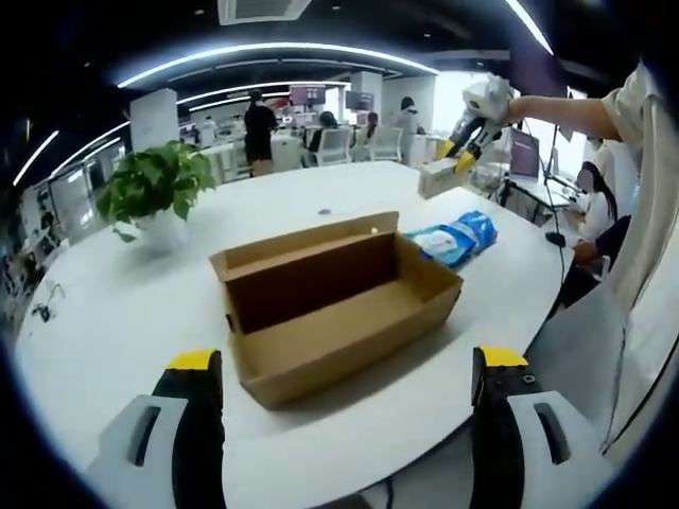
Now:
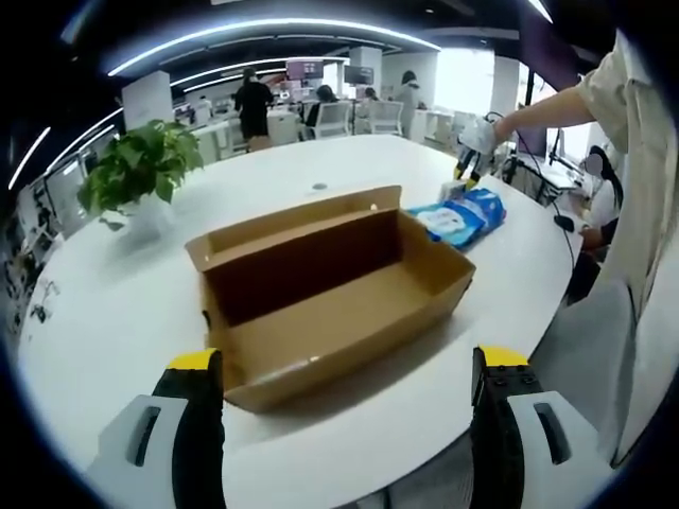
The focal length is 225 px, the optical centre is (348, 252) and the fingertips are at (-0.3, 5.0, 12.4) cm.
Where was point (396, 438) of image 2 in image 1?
[394, 432]
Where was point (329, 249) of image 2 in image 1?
[335, 267]
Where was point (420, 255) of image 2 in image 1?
[415, 271]
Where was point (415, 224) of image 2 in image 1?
[411, 245]
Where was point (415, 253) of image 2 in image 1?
[410, 271]
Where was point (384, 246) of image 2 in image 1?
[383, 265]
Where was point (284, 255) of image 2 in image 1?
[297, 270]
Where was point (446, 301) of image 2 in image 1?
[436, 308]
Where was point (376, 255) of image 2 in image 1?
[376, 272]
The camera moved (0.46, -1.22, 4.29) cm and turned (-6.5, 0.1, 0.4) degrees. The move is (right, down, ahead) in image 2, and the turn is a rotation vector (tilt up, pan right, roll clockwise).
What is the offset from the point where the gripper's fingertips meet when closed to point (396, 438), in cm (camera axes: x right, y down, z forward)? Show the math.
Match in image 1: (394, 432)
Lens distortion: too large to triangulate
Depth ≈ 16.8 cm
Right of the camera ≈ 5.0 cm
Down from the camera ≈ 19.2 cm
From the fingertips = (right, down, depth) − fingertips = (5.0, 19.2, 16.8) − (-0.3, 5.0, 12.4) = (5.3, 14.2, 4.4) cm
Between the fingers? no
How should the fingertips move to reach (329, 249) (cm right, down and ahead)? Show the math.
Match in image 1: (335, 267)
Lens distortion: small
Corrected for the turn = (335, 267) rotated by (6.5, -0.1, -0.4) degrees = (335, 242)
Parallax in y = 242 − 249 = -7 px, too small to triangulate
Depth ≈ 30.6 cm
Right of the camera = (x − centre x) × depth ÷ focal length = (329 − 348) × 30.6 ÷ 225 = -2.6 cm
Down from the camera = (y − centre y) × depth ÷ focal length = (249 − 252) × 30.6 ÷ 225 = -0.4 cm
From the fingertips = (right, down, depth) − fingertips = (-2.6, -0.4, 30.6) − (-0.3, 5.0, 12.4) = (-2.3, -5.4, 18.2) cm
Between the fingers? no
